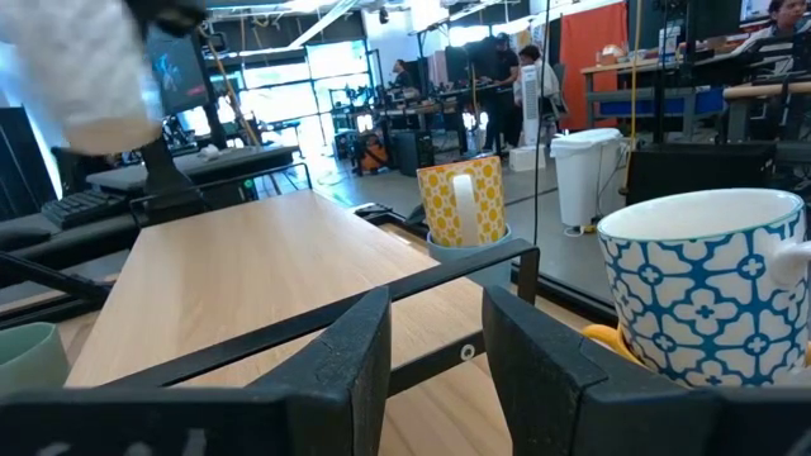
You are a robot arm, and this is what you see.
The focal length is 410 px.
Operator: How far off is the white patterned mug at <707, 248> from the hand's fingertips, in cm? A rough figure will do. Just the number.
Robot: 13
